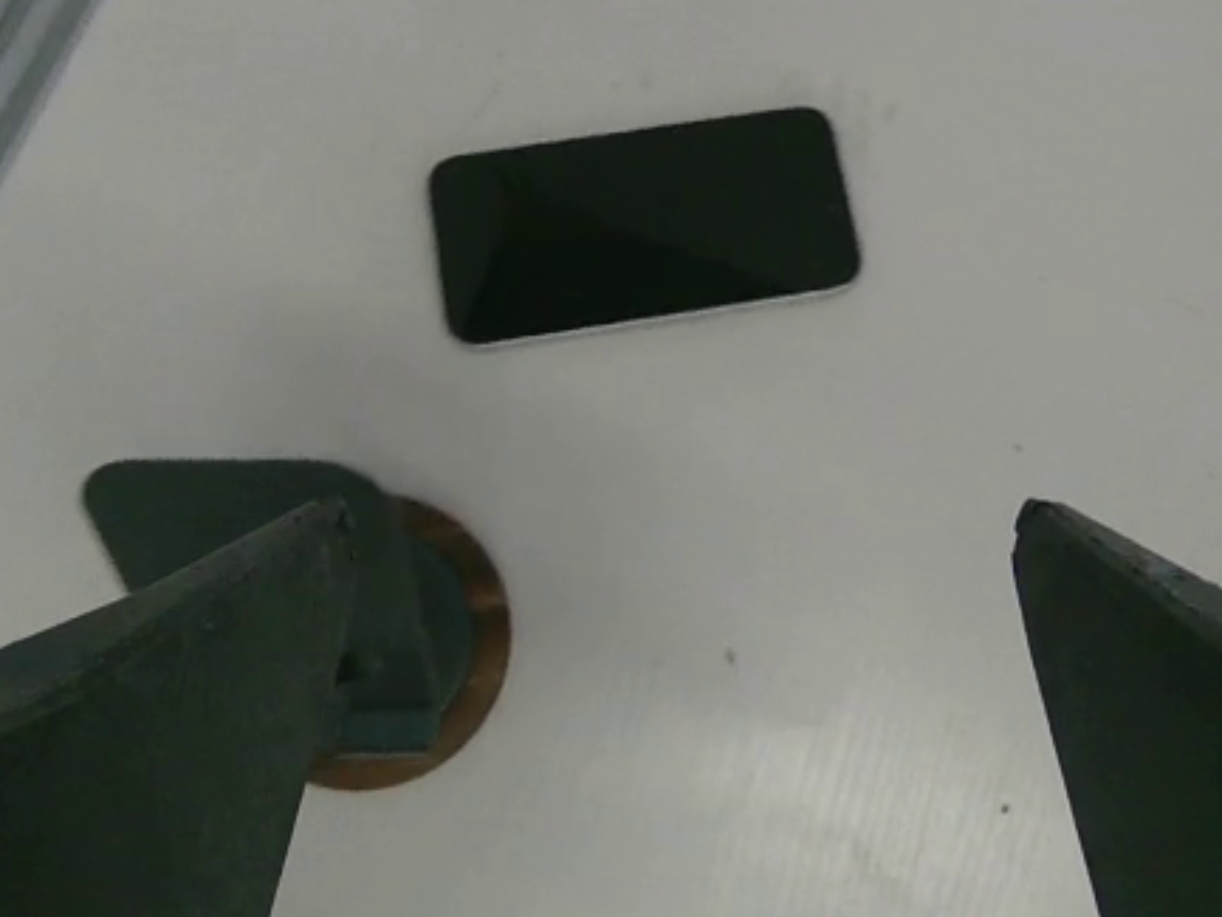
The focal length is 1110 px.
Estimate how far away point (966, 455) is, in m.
0.384
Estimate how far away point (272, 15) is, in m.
0.404
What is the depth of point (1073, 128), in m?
0.412
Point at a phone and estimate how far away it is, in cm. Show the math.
Location: (642, 227)
Endpoints: (438, 256), (846, 193)
Apparent size = √((846 − 438)² + (256 − 193)²) = 413 px
Actual size ≈ 14.4 cm
Distance from the camera = focal length × actual size / apparent size = 1110 × 14.4 / 413 = 38.7 cm
